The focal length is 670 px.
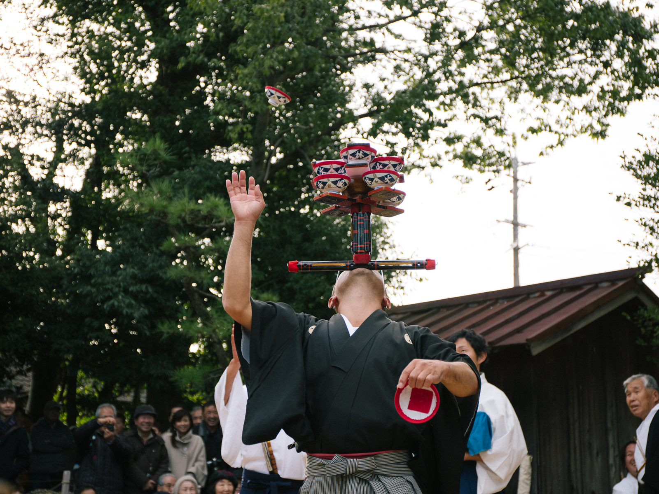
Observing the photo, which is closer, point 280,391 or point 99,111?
point 280,391

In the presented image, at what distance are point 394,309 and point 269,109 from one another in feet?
13.9

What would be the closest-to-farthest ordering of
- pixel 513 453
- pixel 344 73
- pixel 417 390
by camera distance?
pixel 417 390 < pixel 513 453 < pixel 344 73

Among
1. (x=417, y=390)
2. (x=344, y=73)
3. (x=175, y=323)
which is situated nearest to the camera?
(x=417, y=390)

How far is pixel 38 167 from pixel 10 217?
1.42m

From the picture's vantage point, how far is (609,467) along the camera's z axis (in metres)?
7.36

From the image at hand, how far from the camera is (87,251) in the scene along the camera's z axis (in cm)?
1130

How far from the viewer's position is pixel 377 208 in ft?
10.9

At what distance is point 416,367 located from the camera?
88.6 inches

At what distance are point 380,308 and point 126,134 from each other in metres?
10.7

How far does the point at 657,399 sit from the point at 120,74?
10.2 metres

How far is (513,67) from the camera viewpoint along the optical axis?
11.8 metres

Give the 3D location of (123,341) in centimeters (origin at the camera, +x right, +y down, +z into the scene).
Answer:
(-379, 174, 1226)

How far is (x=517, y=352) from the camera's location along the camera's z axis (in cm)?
710

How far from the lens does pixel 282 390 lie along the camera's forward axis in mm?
2559

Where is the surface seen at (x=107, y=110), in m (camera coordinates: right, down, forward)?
(-4.16, -2.56, 12.51)

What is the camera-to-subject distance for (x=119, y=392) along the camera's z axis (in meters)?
17.3

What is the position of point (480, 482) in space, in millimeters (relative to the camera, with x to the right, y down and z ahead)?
(1010, 1574, 4459)

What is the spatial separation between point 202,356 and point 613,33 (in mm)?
9234

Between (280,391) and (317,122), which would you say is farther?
(317,122)

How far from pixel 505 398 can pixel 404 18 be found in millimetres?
8876

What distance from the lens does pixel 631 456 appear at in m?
6.66

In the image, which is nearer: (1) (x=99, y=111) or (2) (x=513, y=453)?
(2) (x=513, y=453)
